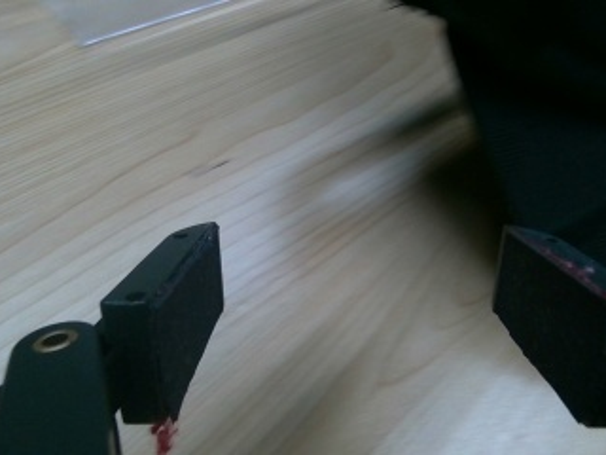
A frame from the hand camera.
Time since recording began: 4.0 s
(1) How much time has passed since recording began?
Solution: 4.0 seconds
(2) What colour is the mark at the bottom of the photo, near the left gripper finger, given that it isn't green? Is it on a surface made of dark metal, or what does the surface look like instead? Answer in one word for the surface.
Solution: Wood
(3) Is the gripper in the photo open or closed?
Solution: It is open.
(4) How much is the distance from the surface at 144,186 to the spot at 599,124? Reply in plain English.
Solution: Measured point to point, the surface at 144,186 and the spot at 599,124 are 0.167 m apart.
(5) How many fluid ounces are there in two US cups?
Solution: 16 fluid ounces
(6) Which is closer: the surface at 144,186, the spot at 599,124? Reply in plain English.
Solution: Of the surface at 144,186 and the spot at 599,124, nearest the camera position is the spot at 599,124.
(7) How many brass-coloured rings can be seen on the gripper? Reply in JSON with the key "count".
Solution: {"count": 1}
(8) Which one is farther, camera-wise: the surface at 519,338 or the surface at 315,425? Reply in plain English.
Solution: Comparing the surface at 315,425 and the surface at 519,338, the more distant object is the surface at 315,425.
